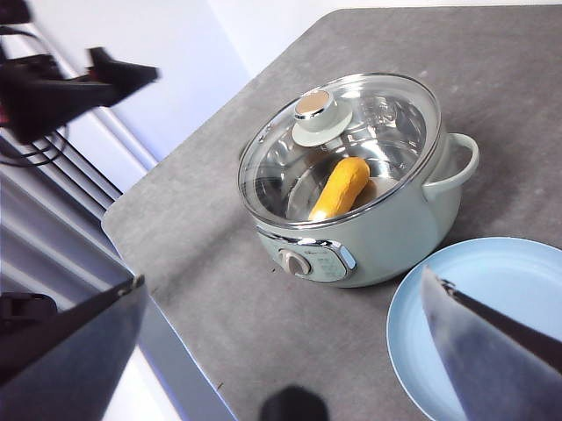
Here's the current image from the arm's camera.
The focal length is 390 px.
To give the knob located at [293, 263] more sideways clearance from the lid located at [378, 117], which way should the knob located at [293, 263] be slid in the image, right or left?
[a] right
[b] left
b

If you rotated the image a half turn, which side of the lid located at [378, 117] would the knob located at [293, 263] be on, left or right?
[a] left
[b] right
b

